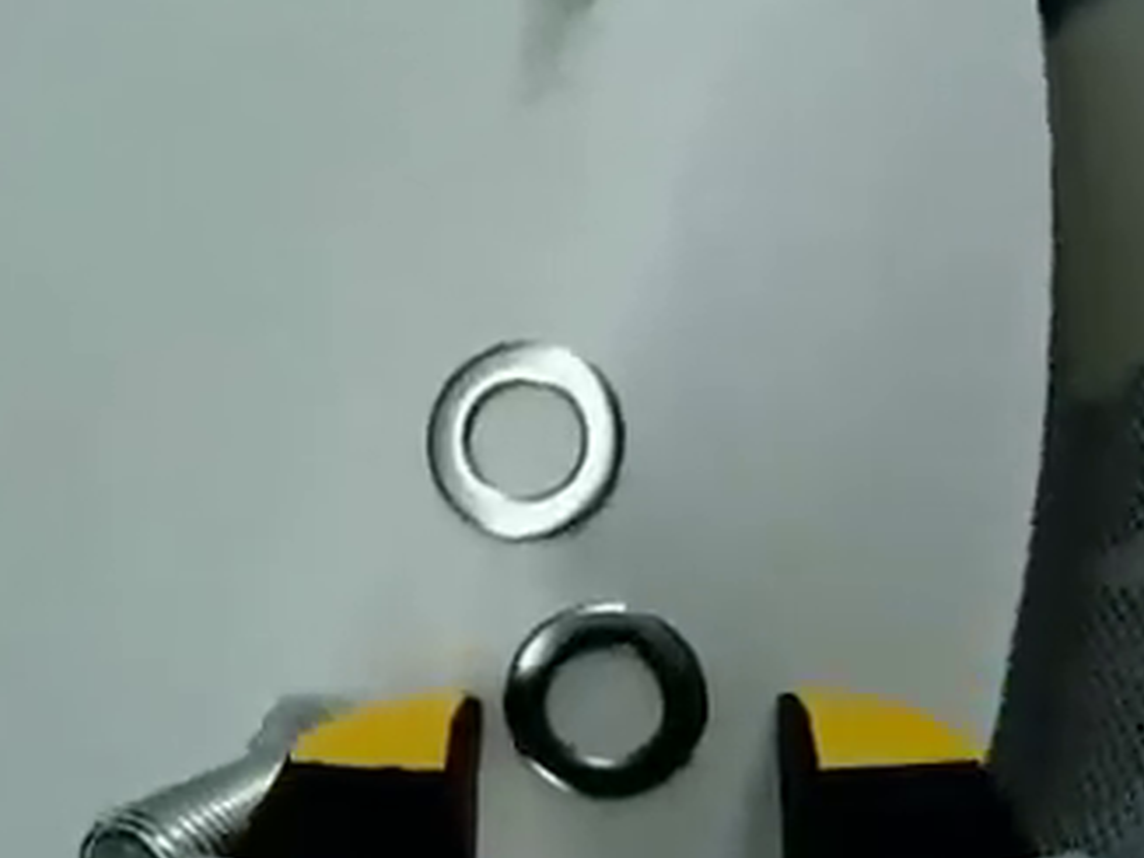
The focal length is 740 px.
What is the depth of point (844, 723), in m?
0.09
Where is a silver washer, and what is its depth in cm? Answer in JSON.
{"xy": [512, 516], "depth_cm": 13.8}
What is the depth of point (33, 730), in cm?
12.6
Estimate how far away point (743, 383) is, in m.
0.14
